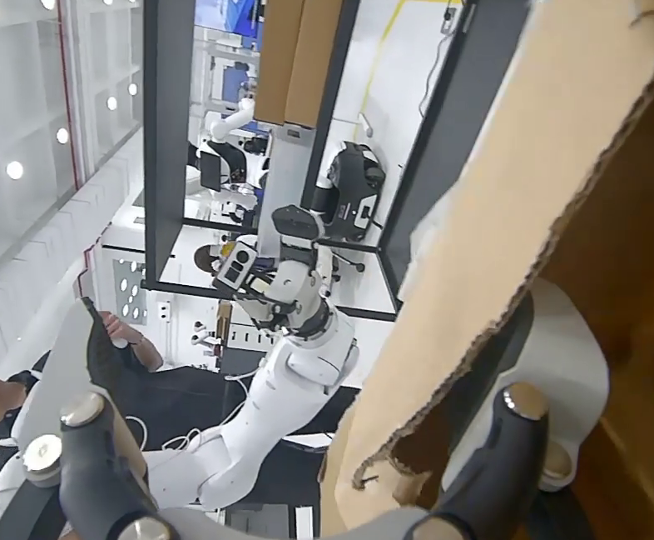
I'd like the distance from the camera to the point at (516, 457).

7.0 centimetres from the camera.

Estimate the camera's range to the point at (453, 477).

Estimated at 7.8 centimetres.

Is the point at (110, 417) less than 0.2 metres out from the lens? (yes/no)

yes

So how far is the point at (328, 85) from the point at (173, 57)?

29.1 centimetres

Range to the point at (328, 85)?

Roughly 70.1 centimetres from the viewpoint.

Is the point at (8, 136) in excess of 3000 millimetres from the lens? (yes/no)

yes

